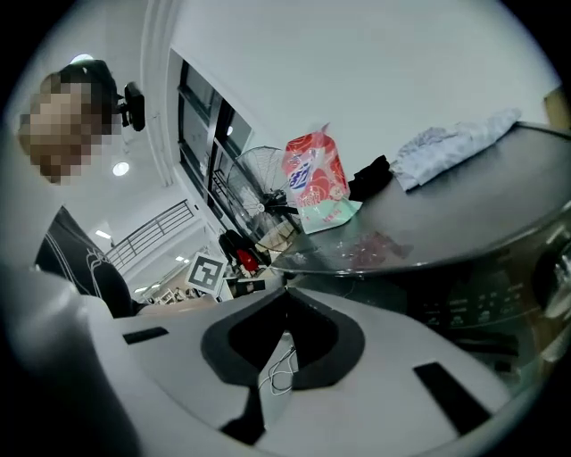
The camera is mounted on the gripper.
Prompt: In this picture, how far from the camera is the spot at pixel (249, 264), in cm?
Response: The spot at pixel (249, 264) sits about 321 centimeters away.

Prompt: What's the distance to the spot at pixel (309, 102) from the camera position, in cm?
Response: 68 centimeters from the camera.

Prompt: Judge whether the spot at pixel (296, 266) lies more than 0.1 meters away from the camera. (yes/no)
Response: Yes.

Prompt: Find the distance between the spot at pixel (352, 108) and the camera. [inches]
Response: Estimated at 22 inches.

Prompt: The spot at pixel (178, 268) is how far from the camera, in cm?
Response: Its depth is about 430 centimeters.

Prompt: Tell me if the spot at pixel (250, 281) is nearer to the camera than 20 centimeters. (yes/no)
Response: No.

